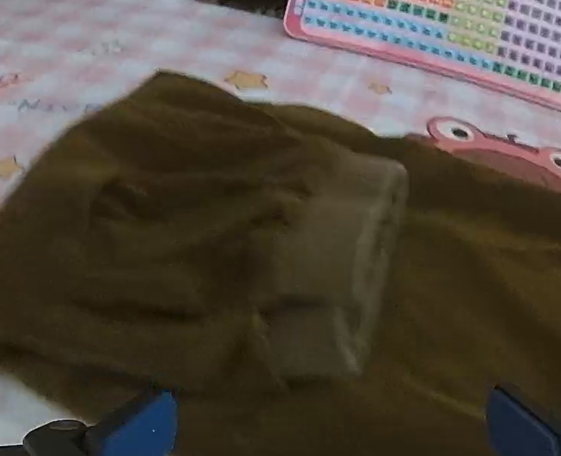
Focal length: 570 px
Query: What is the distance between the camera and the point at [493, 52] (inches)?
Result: That's 19.1 in.
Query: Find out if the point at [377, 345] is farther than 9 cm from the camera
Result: yes
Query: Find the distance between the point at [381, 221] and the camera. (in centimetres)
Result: Somewhere near 23.5 cm.
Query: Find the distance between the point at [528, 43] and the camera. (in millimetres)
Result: Maybe 477 mm.
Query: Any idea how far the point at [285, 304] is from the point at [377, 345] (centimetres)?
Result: Approximately 4.9 cm.
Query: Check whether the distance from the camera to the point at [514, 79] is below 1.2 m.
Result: yes
